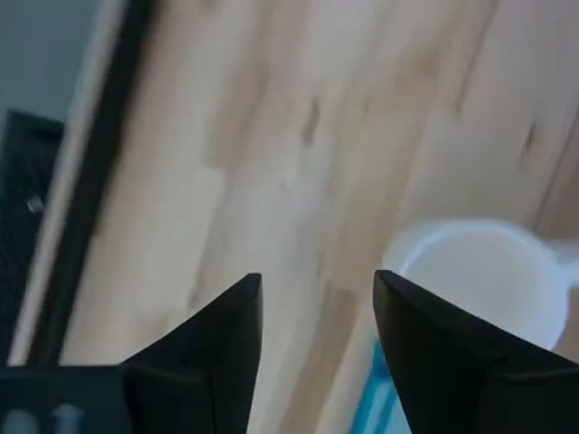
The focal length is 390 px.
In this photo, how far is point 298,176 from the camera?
0.30 metres

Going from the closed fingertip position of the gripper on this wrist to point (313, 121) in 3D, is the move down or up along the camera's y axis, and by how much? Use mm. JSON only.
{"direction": "up", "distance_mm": 94}

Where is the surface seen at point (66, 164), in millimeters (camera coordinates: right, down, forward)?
(-182, -43, 313)

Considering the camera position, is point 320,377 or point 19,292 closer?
point 320,377

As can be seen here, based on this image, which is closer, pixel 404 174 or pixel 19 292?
pixel 404 174

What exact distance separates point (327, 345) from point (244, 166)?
155mm

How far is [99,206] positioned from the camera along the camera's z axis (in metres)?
0.32

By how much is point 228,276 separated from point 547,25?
0.975ft

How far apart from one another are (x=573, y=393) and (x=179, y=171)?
0.30m

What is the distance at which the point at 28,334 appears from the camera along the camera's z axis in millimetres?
322

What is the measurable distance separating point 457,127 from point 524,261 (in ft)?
0.40

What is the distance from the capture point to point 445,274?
0.22 metres

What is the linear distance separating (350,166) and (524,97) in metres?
0.13

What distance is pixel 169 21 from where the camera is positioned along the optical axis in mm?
310

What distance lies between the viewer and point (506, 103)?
28.5 centimetres

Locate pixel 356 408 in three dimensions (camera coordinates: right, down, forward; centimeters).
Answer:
(5.3, 15.1, 30.6)

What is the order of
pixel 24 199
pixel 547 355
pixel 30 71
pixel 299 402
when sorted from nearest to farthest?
pixel 547 355
pixel 299 402
pixel 24 199
pixel 30 71

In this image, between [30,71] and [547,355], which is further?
[30,71]

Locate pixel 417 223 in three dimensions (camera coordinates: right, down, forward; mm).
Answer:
(96, 5, 295)

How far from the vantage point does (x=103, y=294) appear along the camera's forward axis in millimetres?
326

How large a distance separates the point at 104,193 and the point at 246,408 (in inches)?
11.22

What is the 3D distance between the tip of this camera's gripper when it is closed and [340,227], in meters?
0.20

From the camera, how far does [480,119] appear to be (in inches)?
11.31

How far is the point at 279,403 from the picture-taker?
31.3 cm

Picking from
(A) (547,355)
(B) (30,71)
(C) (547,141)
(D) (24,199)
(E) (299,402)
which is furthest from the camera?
(B) (30,71)

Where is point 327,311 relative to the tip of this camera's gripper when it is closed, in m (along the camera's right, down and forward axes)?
(0.022, 0.054, 0.196)

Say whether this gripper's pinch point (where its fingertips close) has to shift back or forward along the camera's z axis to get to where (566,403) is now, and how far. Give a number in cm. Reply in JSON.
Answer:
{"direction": "back", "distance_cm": 6.6}
